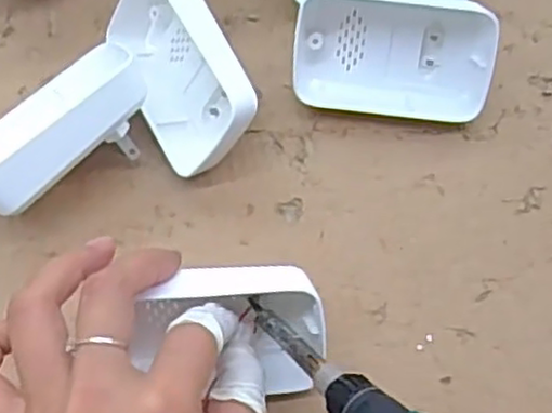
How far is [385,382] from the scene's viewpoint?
1.131 feet

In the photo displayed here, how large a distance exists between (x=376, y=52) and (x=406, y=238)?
9.8 cm

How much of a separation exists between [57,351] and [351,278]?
0.494 ft

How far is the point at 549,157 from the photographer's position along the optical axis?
38.5cm

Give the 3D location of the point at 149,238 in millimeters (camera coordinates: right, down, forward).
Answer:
(-62, 16, 377)

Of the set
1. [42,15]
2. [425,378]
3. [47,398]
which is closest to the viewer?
[47,398]

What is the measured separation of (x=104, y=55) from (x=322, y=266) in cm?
15.4

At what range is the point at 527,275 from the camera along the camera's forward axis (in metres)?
0.360

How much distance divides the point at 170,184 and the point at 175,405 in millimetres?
159

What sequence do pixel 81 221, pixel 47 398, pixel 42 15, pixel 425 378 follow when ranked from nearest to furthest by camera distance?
pixel 47 398, pixel 425 378, pixel 81 221, pixel 42 15

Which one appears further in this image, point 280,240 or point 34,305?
point 280,240

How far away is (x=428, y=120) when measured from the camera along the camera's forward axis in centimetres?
39.3

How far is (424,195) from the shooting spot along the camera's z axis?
380mm

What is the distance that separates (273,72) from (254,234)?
9.1 cm

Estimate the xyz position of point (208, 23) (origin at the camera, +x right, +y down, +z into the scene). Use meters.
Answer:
(-0.032, -0.086, 0.366)

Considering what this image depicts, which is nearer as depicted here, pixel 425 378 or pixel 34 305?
pixel 34 305

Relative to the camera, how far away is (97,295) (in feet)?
0.888

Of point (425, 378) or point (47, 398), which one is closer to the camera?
point (47, 398)

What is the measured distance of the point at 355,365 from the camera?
34.8 centimetres

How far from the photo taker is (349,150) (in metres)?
0.392

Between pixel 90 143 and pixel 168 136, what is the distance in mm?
42

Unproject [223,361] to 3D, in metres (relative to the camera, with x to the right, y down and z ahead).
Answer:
(-0.021, 0.063, 0.312)

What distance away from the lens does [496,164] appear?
0.385m
